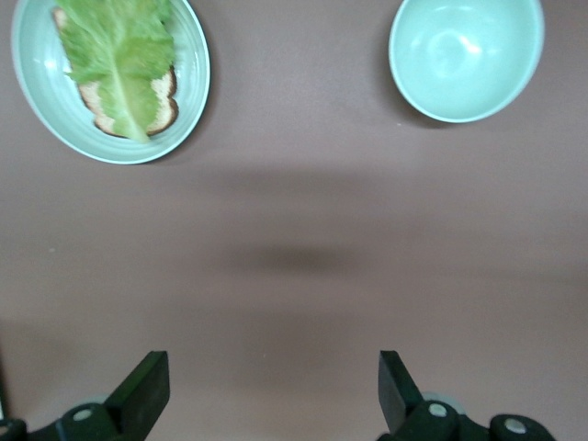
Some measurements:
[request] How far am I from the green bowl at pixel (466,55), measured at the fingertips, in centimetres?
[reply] 35.3 centimetres
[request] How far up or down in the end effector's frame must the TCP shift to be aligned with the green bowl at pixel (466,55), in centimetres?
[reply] 21.5 centimetres up
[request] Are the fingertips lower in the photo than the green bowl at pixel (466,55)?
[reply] yes
